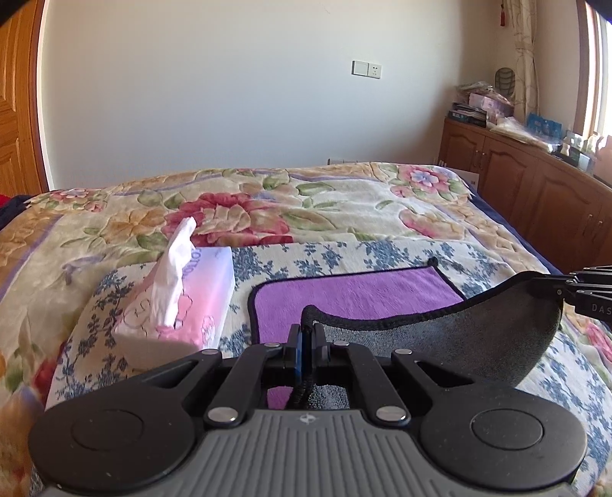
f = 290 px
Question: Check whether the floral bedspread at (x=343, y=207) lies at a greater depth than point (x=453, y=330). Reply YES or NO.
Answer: YES

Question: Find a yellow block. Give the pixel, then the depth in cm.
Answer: I don't see any yellow block in this image.

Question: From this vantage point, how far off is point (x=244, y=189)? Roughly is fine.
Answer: 62 centimetres

